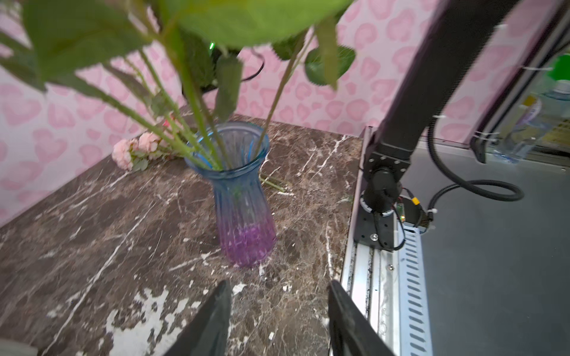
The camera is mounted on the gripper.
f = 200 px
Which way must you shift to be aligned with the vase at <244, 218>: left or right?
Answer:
left
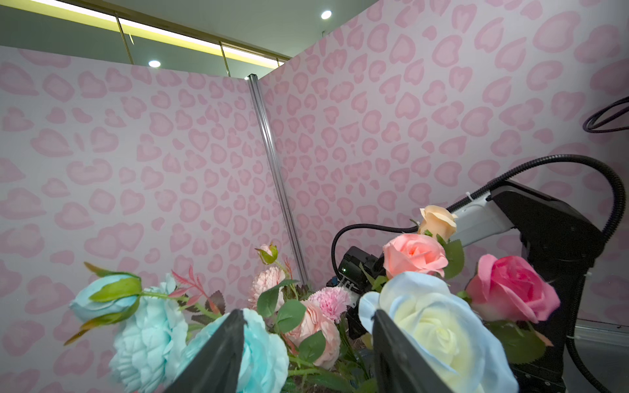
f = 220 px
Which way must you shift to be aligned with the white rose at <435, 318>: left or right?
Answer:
right
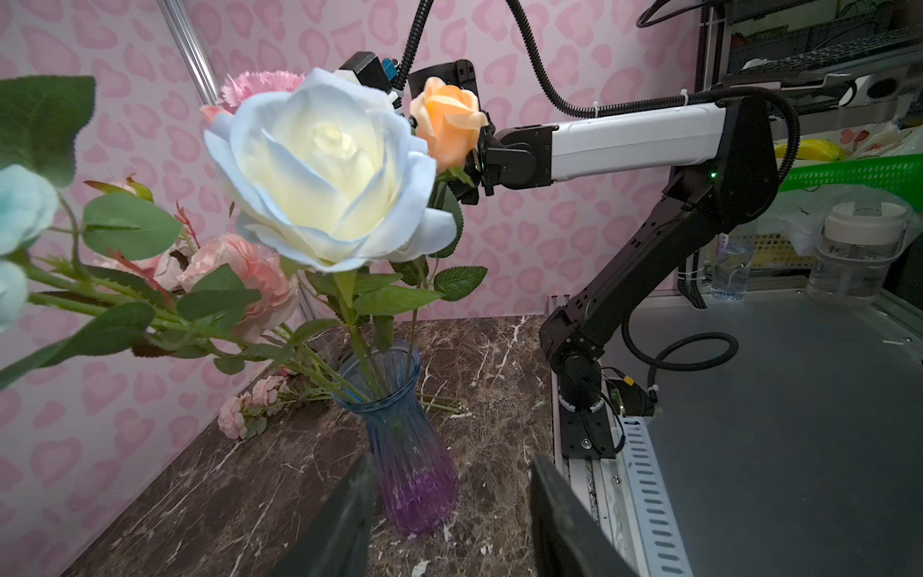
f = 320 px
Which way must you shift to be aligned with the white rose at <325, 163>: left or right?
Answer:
left
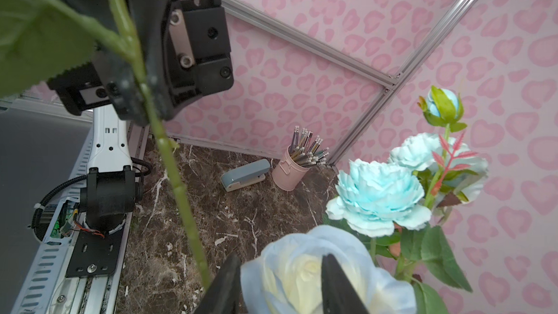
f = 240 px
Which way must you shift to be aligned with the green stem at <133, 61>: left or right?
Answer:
left
